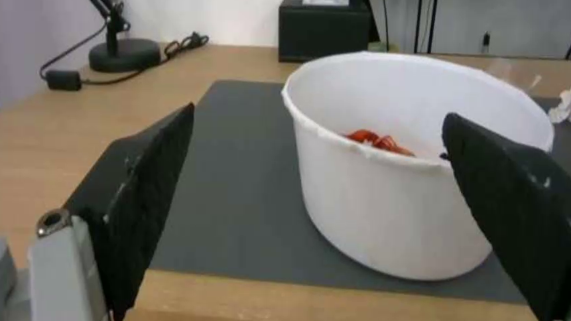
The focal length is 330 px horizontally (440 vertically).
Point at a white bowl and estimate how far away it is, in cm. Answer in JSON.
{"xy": [391, 209], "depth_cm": 23.4}
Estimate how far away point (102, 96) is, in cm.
57.1
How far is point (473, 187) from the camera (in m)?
0.101
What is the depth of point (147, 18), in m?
0.865
